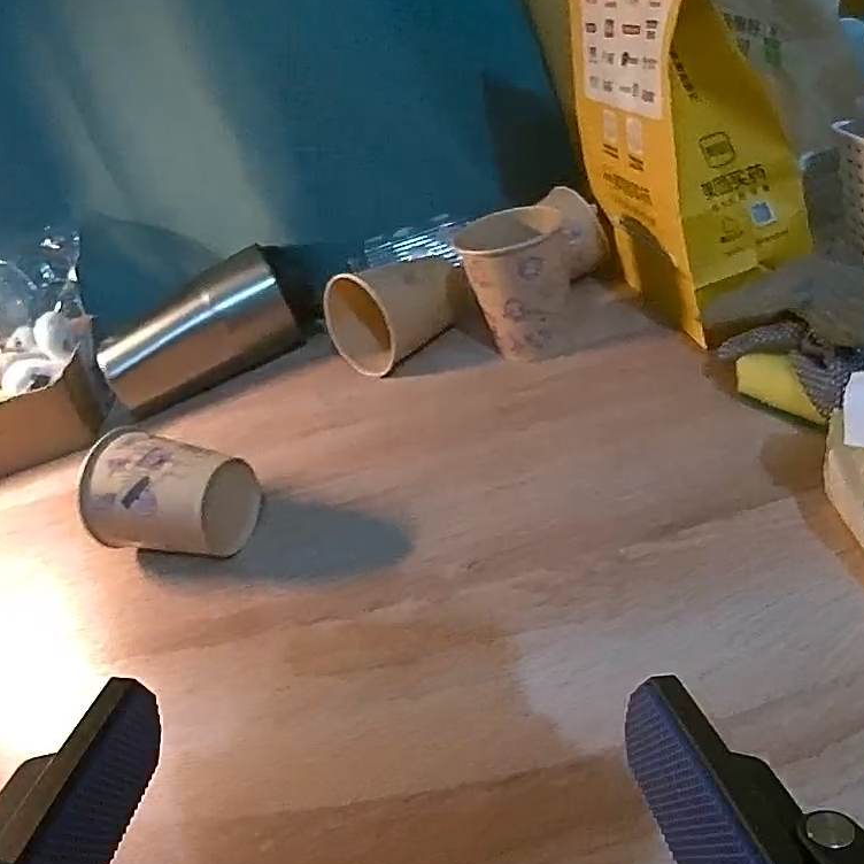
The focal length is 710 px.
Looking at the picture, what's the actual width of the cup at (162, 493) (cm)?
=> 5.8 cm
